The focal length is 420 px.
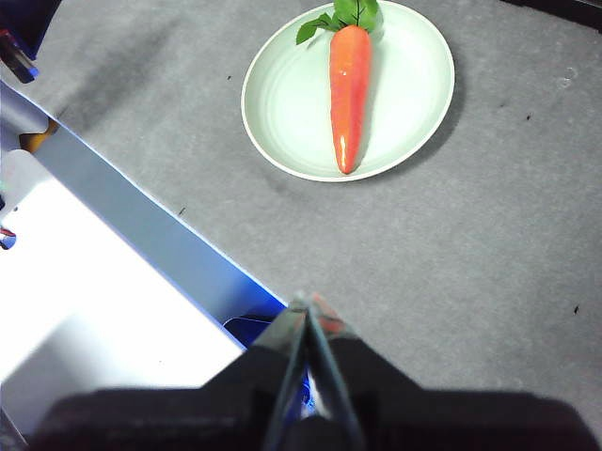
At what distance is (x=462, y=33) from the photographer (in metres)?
0.415

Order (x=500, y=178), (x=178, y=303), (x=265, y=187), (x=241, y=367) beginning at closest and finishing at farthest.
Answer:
1. (x=241, y=367)
2. (x=500, y=178)
3. (x=178, y=303)
4. (x=265, y=187)

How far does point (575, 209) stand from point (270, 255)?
9.89 inches

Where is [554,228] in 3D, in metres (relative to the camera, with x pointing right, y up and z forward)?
(0.192, -0.004, 0.333)

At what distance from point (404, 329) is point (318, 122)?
0.212 meters

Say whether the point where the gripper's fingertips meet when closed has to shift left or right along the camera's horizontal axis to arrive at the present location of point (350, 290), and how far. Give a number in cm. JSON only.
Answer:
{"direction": "right", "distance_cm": 3.5}

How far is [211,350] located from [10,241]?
261 mm

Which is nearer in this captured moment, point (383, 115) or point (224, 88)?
point (383, 115)

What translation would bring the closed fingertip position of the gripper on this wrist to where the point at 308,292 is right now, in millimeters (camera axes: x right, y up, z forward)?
(0, -33, 230)

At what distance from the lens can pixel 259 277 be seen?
378 millimetres

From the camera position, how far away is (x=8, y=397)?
0.391m

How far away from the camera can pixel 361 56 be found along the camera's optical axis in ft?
1.280

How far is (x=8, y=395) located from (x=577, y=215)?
20.38 inches

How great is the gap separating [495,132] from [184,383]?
0.341m

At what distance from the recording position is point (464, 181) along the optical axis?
0.364 metres

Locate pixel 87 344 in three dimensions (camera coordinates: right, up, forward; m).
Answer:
(-0.201, -0.110, 0.388)

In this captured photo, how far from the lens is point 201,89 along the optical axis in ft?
1.530

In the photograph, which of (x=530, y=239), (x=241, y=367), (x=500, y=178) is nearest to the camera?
(x=241, y=367)

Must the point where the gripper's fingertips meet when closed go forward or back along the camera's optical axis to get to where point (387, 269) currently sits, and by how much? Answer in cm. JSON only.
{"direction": "forward", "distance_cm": 22.0}

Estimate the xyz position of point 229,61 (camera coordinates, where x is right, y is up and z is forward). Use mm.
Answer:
(-88, 181, 472)

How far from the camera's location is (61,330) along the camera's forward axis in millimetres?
400

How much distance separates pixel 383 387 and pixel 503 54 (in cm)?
40.5

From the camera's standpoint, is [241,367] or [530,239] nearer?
[241,367]

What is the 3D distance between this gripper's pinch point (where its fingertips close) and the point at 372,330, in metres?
0.221

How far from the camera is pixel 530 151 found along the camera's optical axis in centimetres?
35.8

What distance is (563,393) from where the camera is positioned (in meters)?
0.296

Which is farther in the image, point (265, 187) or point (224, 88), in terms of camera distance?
point (224, 88)
